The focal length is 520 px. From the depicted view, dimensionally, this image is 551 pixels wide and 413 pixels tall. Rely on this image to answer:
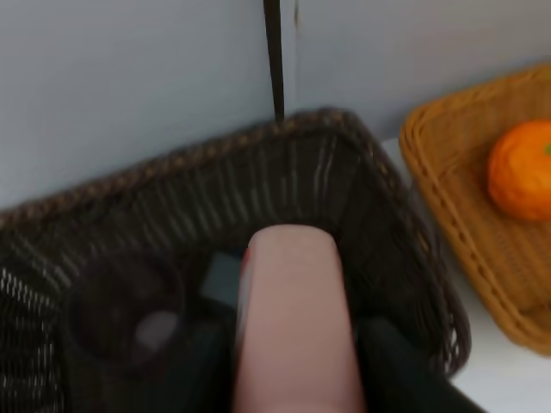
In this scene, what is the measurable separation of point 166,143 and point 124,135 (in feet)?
0.13

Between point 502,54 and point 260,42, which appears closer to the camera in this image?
point 260,42

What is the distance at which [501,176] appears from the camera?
0.43m

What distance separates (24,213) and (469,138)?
0.39 metres

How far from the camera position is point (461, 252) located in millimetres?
400

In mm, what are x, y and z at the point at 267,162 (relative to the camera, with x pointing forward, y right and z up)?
(455, -6, 37)

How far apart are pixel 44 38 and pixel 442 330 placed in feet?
1.09

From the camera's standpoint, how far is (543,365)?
0.39m

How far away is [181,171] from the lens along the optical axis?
0.44 meters

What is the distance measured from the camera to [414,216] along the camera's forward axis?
39.9 centimetres

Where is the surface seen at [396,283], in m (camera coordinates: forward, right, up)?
(0.405, 0.094, -0.061)

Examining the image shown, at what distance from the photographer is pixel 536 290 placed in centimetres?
42.3

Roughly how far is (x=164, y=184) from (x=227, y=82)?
0.332 ft

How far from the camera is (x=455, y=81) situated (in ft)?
1.66

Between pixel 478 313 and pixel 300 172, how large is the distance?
0.18 m

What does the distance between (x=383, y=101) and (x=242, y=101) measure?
0.455ft

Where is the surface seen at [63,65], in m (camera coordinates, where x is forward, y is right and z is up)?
(0.370, -0.147, 0.097)

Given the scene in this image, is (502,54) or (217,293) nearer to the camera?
(217,293)

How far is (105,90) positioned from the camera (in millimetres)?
404

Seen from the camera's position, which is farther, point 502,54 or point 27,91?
point 502,54

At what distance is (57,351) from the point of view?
0.44 meters
